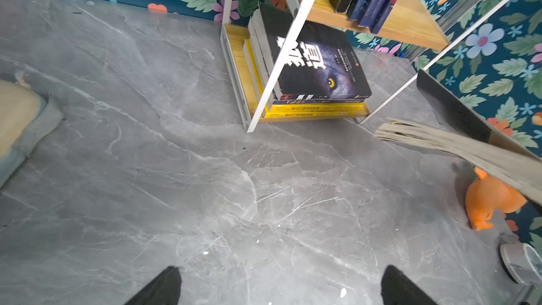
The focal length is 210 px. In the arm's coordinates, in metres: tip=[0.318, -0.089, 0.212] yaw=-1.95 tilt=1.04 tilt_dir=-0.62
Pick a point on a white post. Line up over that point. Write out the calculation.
White post: pixel (462, 36)
Spot straight below the gripper: (217, 286)
Gap right in the picture ~ 0.297 m
Gap up in the picture ~ 0.315 m
Picture right, in the arm's axes = (cos(yaw), sin(yaw)) = (cos(-1.95), sin(-1.95)) = (-0.370, -0.929)
Picture up, in the arm's axes = (-sin(yaw), cos(yaw)) = (0.929, -0.370)
Move = gap right * picture right + gap up * picture up = 0.297 * (-0.370, -0.929) + 0.315 * (0.929, -0.370) = (0.183, -0.392) m
New position = tip + move = (0.318, -0.089) + (0.183, -0.392) = (0.501, -0.481) m
Length of the move = sqrt(0.183**2 + (-0.392)**2) = 0.433 m
Lined up to begin with (within 0.02 m)? 0.433 >= 0.02, so no
